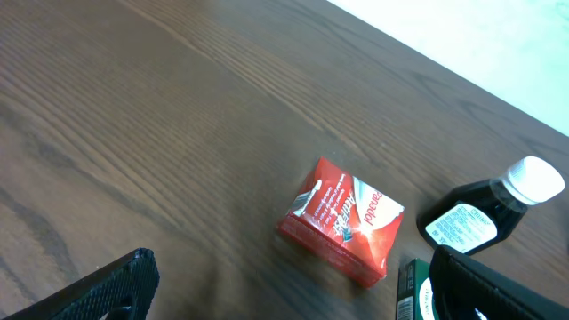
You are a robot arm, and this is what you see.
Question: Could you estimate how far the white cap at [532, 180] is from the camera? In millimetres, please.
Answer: 195 mm

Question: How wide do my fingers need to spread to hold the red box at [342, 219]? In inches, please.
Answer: 3.2 in

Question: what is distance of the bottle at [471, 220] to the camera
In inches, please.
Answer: 9.1 in

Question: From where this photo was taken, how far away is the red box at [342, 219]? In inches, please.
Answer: 8.6 in

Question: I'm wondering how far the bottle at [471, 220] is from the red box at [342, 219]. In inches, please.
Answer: 4.2 in

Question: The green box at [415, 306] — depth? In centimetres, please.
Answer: 20.3 cm

